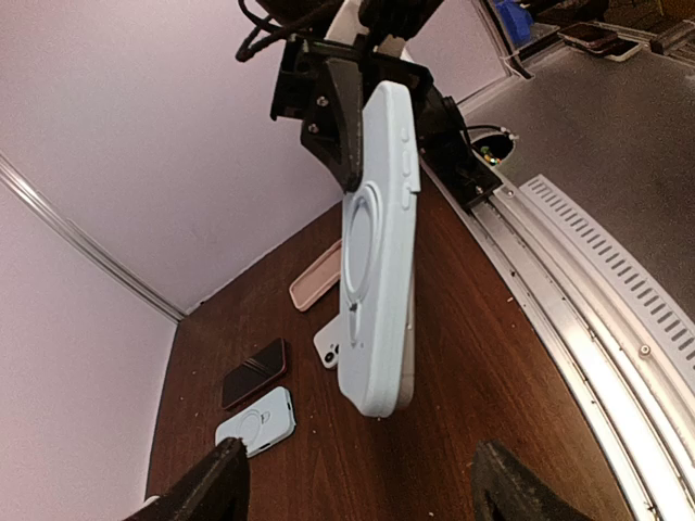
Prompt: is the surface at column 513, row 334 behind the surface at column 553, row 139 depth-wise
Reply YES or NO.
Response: NO

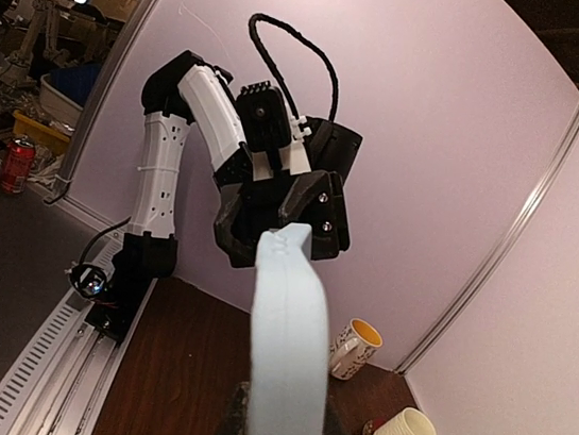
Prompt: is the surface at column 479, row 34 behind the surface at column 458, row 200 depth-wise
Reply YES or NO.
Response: NO

